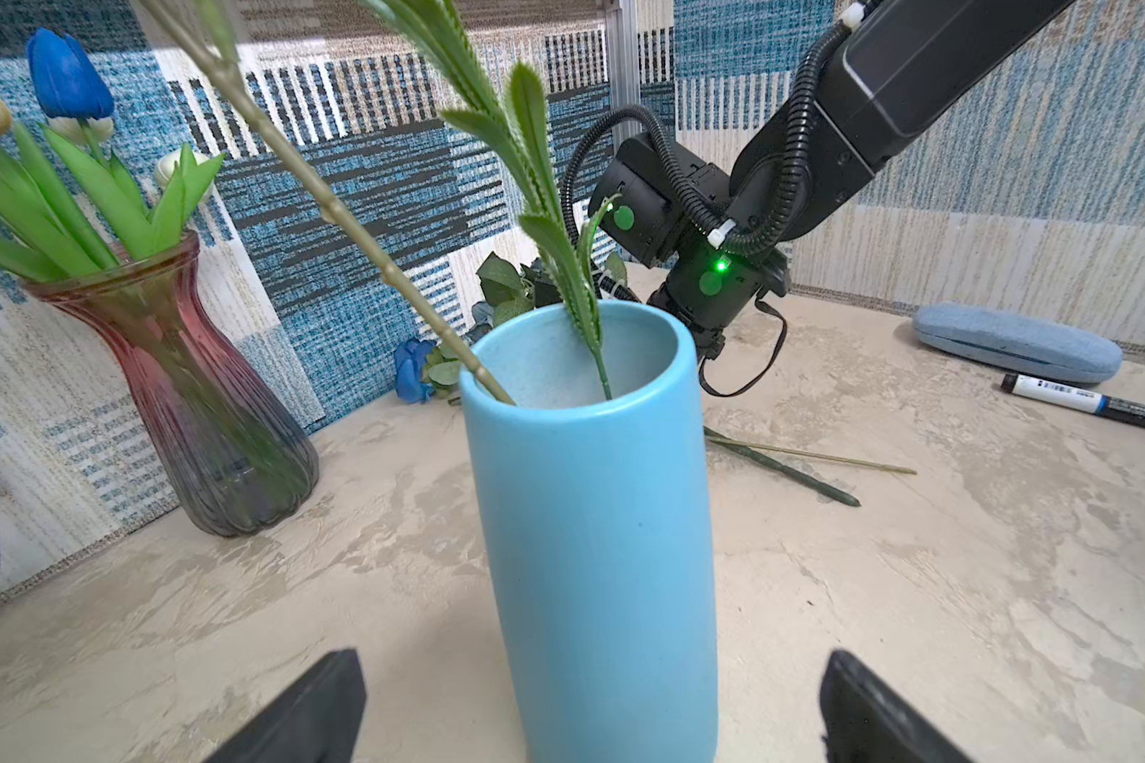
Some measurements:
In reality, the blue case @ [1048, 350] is 5 centimeters wide.
